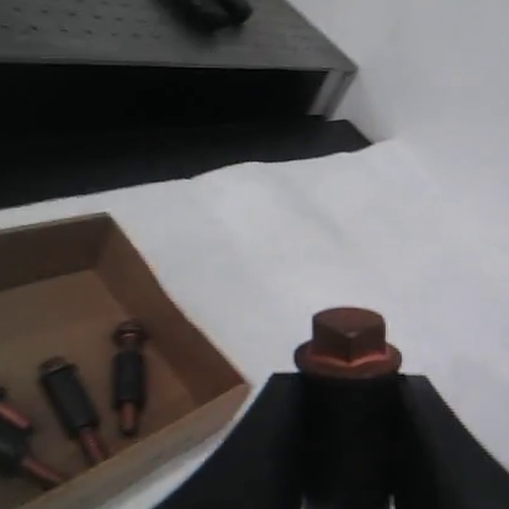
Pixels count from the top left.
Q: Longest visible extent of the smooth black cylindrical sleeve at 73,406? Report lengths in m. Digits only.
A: 0.035
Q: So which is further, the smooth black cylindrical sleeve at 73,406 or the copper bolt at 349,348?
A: smooth black cylindrical sleeve
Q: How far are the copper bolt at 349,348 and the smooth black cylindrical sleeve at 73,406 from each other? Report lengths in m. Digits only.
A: 0.265
